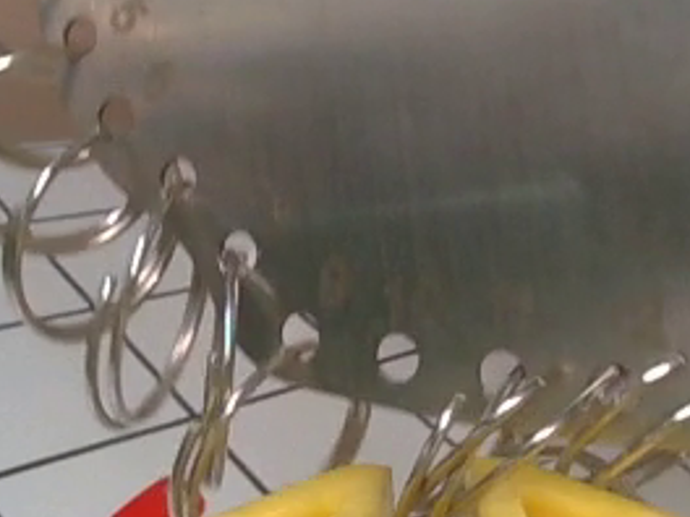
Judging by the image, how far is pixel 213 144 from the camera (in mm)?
96

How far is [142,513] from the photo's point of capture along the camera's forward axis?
417mm

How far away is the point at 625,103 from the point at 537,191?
0.033 ft

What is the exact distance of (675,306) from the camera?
0.265 ft

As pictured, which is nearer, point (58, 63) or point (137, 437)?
point (58, 63)

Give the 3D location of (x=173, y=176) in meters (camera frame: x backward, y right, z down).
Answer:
(-0.099, -0.016, -0.008)

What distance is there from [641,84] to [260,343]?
0.042 metres

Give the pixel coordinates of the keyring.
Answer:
(516, 419)

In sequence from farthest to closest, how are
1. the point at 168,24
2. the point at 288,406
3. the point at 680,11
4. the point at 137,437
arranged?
the point at 288,406 > the point at 137,437 > the point at 168,24 > the point at 680,11

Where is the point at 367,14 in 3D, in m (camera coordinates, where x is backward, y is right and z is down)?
(-0.088, 0.002, -0.021)

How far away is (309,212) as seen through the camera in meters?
0.093

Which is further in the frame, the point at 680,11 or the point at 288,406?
the point at 288,406

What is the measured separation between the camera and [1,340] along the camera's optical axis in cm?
50.9

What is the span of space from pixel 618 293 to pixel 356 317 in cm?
2.3

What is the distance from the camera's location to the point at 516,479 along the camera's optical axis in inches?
3.38

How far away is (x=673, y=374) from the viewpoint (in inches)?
3.23

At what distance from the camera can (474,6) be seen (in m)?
0.083

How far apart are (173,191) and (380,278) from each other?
0.074 feet
